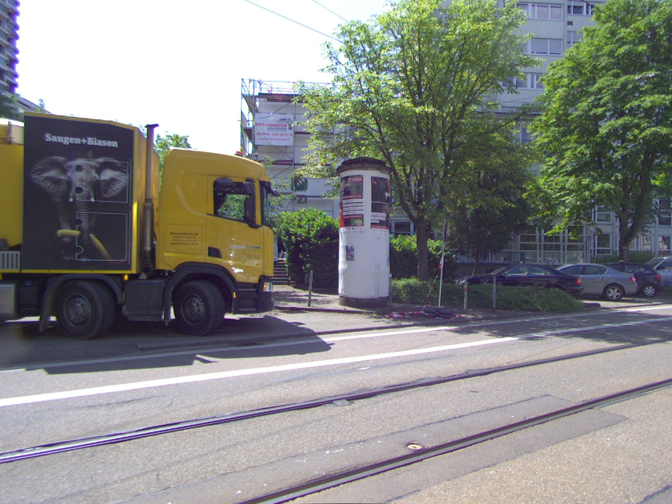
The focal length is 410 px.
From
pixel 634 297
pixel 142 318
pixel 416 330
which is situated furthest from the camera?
pixel 634 297

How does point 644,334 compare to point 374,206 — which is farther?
point 374,206

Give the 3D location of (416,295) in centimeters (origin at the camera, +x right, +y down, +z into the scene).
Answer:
(266, 137, 1360)

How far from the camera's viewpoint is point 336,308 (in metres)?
11.4

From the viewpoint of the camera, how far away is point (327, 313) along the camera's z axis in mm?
10820

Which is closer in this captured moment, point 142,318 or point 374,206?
point 142,318

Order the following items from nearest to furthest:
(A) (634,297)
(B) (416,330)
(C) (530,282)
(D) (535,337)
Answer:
(D) (535,337), (B) (416,330), (C) (530,282), (A) (634,297)

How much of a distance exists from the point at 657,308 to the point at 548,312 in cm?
435

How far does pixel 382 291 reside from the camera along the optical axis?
40.2ft

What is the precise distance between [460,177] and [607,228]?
29.9 meters

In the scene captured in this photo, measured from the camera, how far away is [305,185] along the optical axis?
90.7 feet

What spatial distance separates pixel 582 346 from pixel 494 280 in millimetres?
7219

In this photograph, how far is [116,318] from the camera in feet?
30.5

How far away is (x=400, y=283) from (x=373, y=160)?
4382 mm

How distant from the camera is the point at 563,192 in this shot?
20500 millimetres

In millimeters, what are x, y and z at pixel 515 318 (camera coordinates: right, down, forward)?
(4520, 1622, 10267)

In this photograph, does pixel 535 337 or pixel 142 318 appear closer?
pixel 535 337

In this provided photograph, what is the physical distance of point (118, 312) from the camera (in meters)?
9.57

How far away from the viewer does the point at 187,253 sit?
7.97 meters

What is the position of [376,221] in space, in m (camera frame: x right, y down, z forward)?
(1.20, -0.86, 12.03)

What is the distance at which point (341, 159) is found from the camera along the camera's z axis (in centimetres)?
1237

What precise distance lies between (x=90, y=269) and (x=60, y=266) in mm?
450

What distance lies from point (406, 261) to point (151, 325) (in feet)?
42.5
